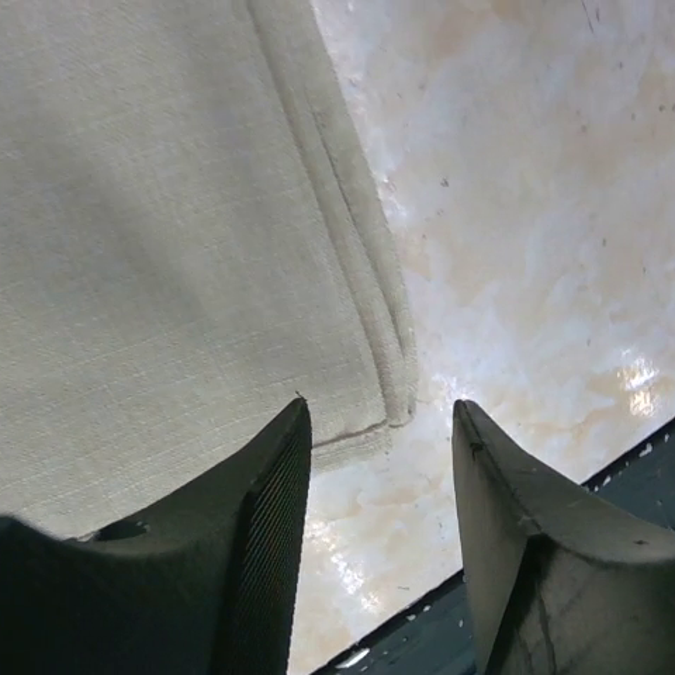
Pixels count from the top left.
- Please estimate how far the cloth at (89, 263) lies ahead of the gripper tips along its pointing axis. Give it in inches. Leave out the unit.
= 1
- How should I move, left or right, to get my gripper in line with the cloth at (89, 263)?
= left
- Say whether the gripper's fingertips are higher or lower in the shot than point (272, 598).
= higher
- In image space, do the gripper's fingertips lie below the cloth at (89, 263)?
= yes
